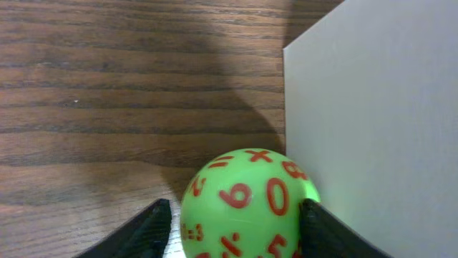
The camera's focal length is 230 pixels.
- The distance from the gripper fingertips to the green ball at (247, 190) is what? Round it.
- 0.02 m
